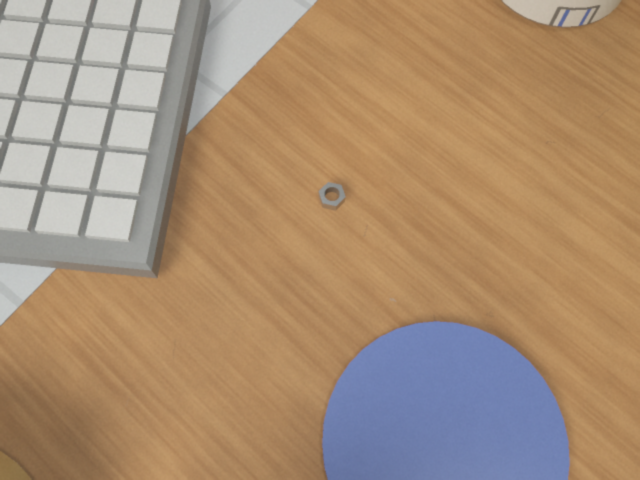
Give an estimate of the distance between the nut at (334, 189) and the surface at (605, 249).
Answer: 4.4 in
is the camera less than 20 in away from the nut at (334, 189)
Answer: yes
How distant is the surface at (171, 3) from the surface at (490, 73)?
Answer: 5.6 in
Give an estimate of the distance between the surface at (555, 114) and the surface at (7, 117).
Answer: 8.9 in
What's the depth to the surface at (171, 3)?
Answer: 10.9 in
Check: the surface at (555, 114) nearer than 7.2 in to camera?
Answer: no
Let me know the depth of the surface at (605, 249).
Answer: 10.2 in
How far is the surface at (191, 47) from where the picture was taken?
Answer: 10.8 in
